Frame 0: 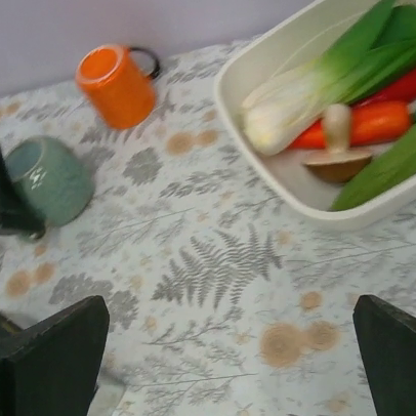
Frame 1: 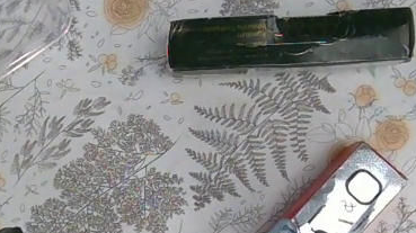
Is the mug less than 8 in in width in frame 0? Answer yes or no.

yes

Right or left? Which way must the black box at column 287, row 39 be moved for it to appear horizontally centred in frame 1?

left

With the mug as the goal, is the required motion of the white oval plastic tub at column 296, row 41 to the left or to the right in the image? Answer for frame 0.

left

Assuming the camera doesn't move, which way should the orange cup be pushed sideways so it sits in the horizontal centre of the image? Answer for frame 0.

right

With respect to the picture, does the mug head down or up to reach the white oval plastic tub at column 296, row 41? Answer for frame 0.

up

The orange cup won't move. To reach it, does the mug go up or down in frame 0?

up

